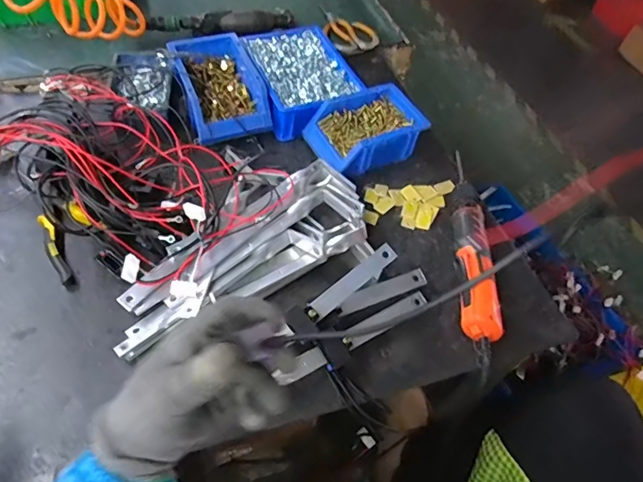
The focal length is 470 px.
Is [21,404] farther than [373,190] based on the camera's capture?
No

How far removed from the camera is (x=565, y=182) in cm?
195.1

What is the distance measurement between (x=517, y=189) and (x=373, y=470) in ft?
4.682

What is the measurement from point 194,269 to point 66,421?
197mm

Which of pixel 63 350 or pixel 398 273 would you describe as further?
pixel 398 273

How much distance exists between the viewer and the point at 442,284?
60.5 cm

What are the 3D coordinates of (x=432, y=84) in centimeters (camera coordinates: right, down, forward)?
(50.2, -71.1, 217.3)

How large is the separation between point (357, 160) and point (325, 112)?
0.092 metres

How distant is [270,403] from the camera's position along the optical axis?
309 mm

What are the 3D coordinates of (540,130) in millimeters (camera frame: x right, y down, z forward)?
(925, -468, 2059)

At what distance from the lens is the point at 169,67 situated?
0.711 meters

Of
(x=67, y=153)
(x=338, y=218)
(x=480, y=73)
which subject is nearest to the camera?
(x=67, y=153)

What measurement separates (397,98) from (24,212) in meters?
0.552

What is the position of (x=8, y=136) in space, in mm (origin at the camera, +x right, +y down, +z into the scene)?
(-389, -131, 563)

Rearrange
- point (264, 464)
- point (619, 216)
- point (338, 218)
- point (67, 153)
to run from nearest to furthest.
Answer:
point (67, 153)
point (338, 218)
point (264, 464)
point (619, 216)

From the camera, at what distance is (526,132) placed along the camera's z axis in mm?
2067

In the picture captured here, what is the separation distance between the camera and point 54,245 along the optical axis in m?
0.553

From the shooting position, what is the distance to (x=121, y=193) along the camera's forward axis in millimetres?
566

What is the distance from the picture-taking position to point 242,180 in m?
0.654

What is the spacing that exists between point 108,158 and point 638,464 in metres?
0.723

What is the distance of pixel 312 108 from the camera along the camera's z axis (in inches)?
27.66

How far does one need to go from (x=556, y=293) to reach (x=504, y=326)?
69.8 centimetres

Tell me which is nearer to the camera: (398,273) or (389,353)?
(389,353)
